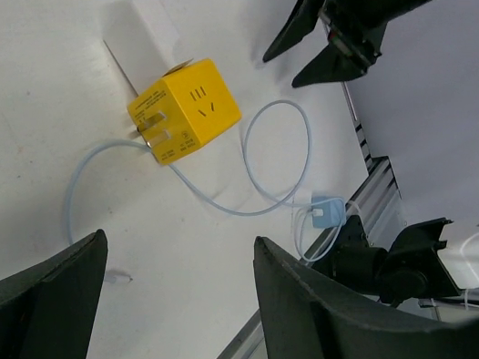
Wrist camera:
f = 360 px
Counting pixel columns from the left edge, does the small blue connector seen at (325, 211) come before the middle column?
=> No
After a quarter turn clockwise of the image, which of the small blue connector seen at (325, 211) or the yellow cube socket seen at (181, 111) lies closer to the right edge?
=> The yellow cube socket
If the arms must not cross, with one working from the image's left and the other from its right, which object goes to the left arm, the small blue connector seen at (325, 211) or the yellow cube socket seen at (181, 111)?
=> The yellow cube socket
